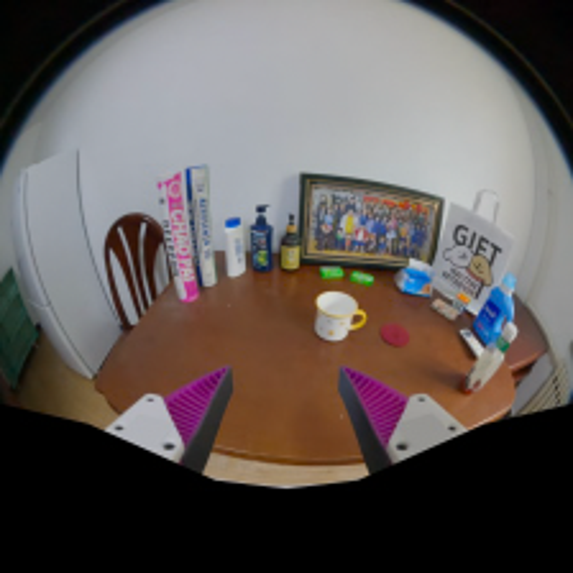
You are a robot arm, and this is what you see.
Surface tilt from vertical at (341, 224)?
12 degrees
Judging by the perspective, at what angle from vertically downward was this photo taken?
56 degrees
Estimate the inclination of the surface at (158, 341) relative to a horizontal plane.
0 degrees
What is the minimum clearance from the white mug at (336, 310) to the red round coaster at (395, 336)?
3.1 inches
